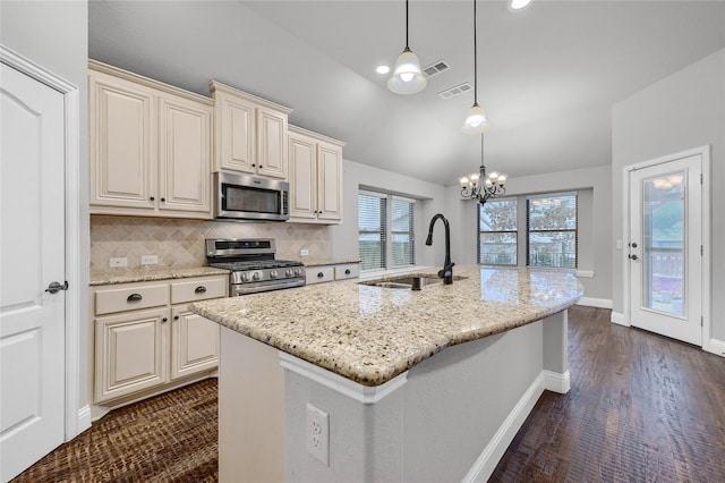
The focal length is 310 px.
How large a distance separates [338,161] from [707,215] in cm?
394

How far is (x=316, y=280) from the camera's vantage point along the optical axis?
3.35 meters

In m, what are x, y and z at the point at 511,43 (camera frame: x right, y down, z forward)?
(1.39, -1.85, 2.91)

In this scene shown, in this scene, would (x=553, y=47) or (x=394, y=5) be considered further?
(x=553, y=47)

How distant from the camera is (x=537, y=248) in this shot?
590 cm

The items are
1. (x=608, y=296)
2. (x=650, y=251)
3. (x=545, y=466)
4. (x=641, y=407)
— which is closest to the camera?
(x=545, y=466)

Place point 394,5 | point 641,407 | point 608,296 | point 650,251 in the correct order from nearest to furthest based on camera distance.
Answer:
point 641,407 < point 394,5 < point 650,251 < point 608,296

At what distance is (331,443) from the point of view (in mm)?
742

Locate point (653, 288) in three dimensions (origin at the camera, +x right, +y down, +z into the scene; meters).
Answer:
(3.52, 0.57, 3.78)

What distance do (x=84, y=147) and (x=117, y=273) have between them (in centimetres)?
92

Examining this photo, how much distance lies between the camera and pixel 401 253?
19.6 feet

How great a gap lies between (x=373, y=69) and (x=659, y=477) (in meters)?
3.62

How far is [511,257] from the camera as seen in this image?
6.17 metres

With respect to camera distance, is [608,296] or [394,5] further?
[608,296]

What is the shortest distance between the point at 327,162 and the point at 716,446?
3.77m

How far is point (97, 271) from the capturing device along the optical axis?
7.84 ft

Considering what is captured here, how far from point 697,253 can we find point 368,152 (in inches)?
154

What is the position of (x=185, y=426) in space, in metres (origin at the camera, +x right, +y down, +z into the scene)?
(-1.08, 1.12, 1.89)

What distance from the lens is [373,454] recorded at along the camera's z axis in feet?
2.23

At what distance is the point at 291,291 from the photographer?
1500 mm

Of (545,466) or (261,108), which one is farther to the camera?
(261,108)

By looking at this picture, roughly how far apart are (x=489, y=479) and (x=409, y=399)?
36.4 inches

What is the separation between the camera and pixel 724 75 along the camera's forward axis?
9.68 feet
